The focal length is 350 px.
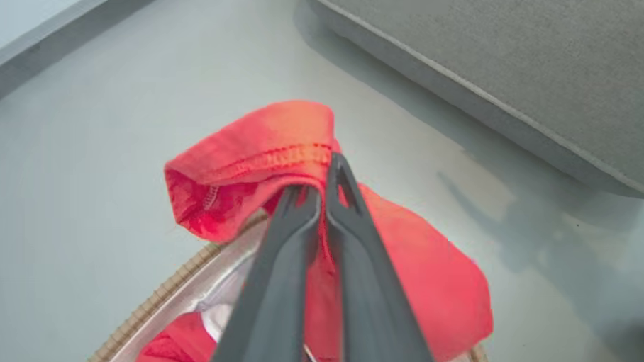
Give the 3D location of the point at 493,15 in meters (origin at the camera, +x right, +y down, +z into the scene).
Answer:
(0.159, -0.153, 0.306)

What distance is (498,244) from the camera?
441 mm

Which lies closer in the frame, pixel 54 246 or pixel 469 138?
pixel 54 246

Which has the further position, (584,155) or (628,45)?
(584,155)

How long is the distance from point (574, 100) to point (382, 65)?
27.8 centimetres

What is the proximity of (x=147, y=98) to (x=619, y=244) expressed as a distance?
0.670 m

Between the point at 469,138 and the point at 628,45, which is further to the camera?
the point at 469,138

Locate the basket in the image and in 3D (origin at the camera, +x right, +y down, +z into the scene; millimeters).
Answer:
(163,304), at (-120, 94, 267)

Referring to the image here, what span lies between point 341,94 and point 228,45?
204 mm

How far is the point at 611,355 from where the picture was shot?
1.309 feet

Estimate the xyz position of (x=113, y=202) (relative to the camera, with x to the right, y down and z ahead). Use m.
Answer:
(-0.265, 0.027, 0.433)

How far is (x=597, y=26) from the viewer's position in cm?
26.3

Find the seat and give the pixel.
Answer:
(532, 29)

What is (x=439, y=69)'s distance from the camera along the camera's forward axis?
397 millimetres

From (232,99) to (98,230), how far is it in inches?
9.62

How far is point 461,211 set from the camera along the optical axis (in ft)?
1.489

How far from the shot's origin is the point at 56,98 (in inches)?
19.06

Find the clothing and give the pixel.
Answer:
[256, 163]

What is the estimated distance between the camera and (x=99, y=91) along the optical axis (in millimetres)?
493

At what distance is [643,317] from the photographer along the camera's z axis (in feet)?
1.363
